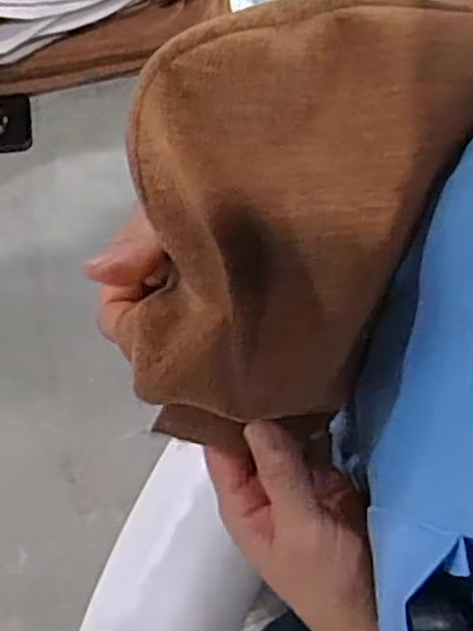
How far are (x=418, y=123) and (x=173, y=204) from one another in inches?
4.86

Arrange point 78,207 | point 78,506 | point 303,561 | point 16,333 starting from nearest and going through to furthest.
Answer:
point 303,561 → point 78,506 → point 16,333 → point 78,207

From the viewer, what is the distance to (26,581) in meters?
0.64

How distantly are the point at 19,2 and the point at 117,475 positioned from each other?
0.51 meters

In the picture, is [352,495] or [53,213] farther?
[53,213]

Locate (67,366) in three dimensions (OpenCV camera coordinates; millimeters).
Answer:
(-169, 50, 727)

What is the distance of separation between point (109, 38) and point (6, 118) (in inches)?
6.04

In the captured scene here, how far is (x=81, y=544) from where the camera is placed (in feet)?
2.16

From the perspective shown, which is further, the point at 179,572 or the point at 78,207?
the point at 78,207

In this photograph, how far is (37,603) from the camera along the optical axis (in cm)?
63.1

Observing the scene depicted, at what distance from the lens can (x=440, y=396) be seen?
314 millimetres

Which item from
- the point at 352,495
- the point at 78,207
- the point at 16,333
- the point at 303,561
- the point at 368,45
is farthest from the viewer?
the point at 78,207

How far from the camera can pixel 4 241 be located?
2.559 feet

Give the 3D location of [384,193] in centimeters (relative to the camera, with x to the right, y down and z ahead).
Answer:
(6.8, -5.7, 33.6)

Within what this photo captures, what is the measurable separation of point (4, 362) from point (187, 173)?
474mm

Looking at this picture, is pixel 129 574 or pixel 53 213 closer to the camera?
pixel 129 574

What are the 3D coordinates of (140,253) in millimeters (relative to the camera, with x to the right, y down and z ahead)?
(-46, -30, 348)

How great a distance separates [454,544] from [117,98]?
74.1 cm

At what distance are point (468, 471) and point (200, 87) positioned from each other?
191mm

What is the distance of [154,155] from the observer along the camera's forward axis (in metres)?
0.29

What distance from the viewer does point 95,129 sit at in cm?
86.7

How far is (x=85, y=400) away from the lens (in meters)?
0.71

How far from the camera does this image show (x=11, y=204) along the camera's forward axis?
0.80 metres
